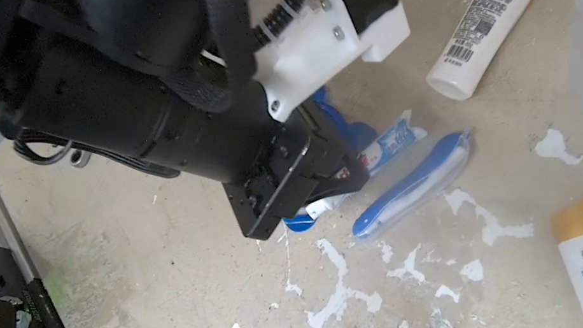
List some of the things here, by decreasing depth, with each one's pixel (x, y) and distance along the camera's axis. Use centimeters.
- toothpaste tube: [394, 141]; 32.7 cm
- toothpaste tube: [445, 161]; 30.7 cm

